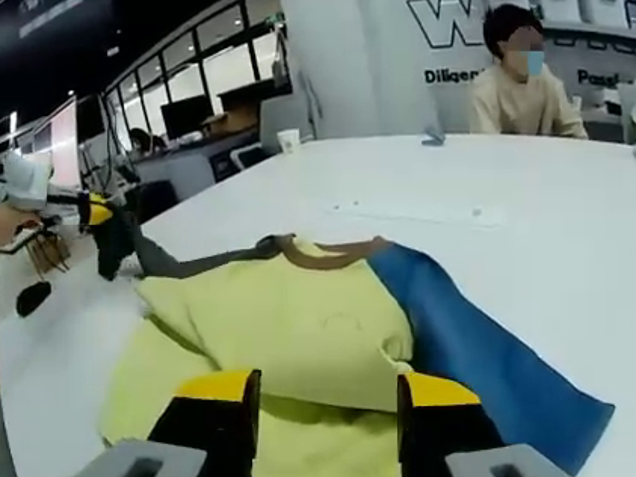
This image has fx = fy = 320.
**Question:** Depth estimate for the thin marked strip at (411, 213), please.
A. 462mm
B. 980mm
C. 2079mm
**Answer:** A

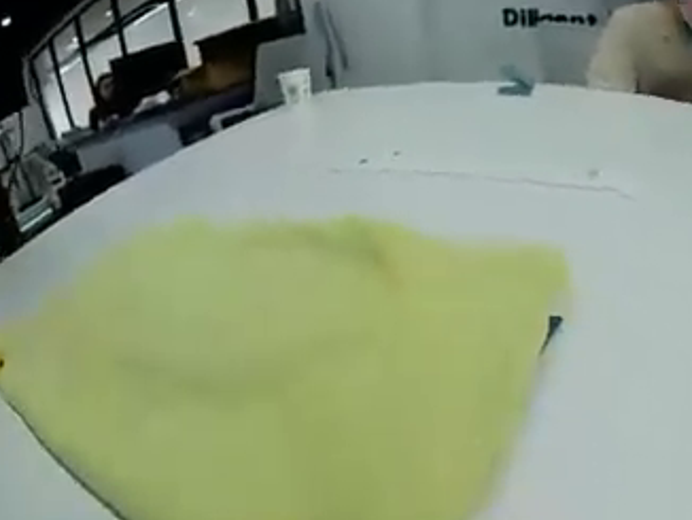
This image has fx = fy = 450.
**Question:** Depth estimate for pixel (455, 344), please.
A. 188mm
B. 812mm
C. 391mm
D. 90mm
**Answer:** A

